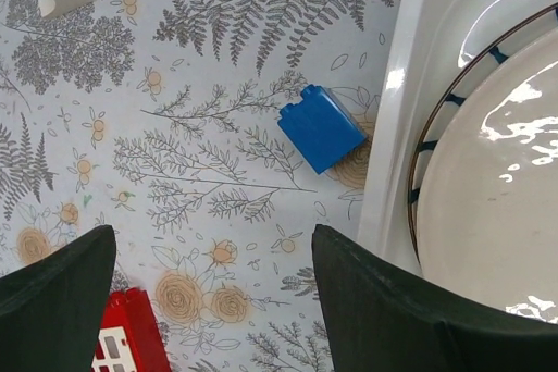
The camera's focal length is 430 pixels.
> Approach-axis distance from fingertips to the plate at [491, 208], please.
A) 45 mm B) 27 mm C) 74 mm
A
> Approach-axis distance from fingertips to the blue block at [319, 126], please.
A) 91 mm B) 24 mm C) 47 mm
A
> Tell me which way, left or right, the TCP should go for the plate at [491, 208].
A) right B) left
A
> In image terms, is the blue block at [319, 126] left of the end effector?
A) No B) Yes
A
